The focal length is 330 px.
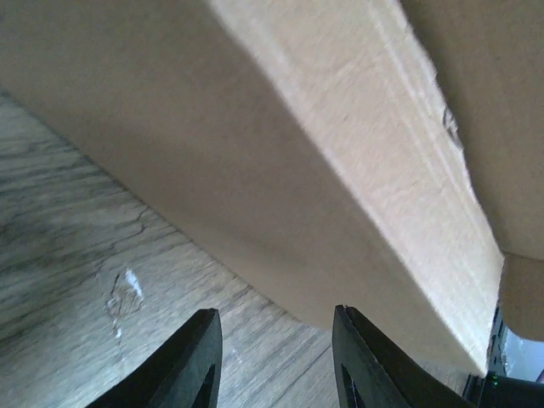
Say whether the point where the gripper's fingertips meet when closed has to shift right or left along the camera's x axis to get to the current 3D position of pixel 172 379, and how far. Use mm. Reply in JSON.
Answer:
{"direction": "left", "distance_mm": 19}

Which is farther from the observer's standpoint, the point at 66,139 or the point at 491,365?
the point at 491,365

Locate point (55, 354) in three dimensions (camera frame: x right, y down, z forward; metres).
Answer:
(-0.068, 0.046, 0.102)

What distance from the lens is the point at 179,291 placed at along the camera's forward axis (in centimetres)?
13.5

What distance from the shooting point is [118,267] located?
4.70 inches

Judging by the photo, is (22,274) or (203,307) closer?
(22,274)

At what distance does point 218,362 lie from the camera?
3.62 inches

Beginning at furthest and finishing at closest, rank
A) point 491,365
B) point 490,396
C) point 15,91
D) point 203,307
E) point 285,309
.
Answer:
point 491,365, point 490,396, point 285,309, point 203,307, point 15,91

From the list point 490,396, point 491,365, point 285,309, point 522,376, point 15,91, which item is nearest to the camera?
point 15,91

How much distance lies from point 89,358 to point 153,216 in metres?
0.05

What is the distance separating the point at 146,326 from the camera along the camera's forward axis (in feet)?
0.41

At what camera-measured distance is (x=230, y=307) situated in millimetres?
153

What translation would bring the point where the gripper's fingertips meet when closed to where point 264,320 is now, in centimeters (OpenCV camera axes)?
(-0.6, 2.3, 7.2)

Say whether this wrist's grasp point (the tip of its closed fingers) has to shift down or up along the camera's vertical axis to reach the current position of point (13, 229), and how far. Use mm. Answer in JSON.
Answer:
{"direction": "up", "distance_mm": 28}

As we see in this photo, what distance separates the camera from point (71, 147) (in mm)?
114

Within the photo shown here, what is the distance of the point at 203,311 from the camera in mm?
87

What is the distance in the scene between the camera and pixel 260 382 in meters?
0.16

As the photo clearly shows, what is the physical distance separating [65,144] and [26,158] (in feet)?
0.04

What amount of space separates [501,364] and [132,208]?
1.820 feet

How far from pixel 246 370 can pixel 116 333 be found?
66mm

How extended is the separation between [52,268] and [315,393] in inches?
5.97

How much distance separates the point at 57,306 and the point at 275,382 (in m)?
0.11

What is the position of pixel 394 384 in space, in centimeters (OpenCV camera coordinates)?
(2.0, 2.9, 5.4)

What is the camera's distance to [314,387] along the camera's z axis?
0.19 metres

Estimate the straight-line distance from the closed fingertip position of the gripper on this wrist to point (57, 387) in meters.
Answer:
0.07

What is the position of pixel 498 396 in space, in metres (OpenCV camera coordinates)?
(0.257, 0.218, 0.379)
